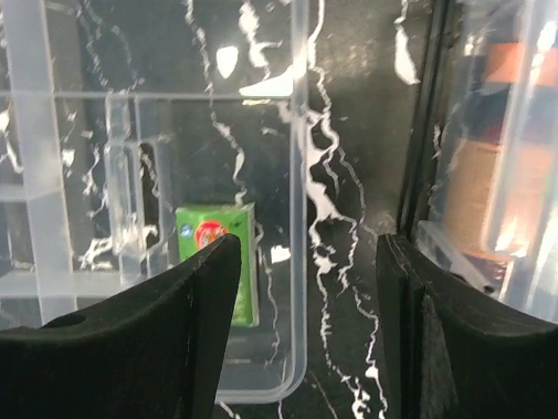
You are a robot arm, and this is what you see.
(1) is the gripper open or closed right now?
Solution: it's open, with a gap between the two black fingers.
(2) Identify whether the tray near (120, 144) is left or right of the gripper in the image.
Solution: left
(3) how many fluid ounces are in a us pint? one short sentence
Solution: there are 16 us fluid ounces in a us pint.
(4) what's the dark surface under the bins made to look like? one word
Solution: marble
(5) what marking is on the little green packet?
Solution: a red round mark
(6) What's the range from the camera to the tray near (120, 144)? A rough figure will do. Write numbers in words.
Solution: two hundred ten millimetres
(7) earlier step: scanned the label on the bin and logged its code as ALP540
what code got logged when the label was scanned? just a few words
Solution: the code was ALP540
